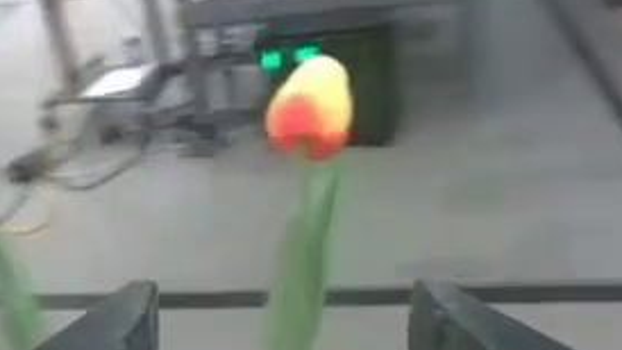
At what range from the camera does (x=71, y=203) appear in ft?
9.061

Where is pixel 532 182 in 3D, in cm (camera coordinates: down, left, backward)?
(2.7, -72.8, -258.0)

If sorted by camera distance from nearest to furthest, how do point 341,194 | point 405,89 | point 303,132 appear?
point 303,132 < point 341,194 < point 405,89

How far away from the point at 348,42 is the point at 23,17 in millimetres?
3056

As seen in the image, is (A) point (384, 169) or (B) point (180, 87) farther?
(B) point (180, 87)

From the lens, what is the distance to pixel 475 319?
93mm

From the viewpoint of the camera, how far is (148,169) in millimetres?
2921

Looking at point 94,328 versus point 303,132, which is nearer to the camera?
point 94,328

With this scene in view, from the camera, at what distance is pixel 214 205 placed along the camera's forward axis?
2.655m

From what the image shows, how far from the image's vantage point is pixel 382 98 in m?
2.855

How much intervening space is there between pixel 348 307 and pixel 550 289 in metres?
0.548

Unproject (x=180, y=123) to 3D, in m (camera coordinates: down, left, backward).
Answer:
(-0.225, 0.580, -3.204)

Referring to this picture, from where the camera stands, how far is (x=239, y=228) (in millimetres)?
2508

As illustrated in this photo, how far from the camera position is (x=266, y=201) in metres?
2.637

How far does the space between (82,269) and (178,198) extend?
481 millimetres

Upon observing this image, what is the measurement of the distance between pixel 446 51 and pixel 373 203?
1337 millimetres

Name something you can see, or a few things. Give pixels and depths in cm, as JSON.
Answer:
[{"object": "orange tulip", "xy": [305, 110], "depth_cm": 29.9}]

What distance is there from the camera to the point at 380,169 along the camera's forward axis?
2751 millimetres
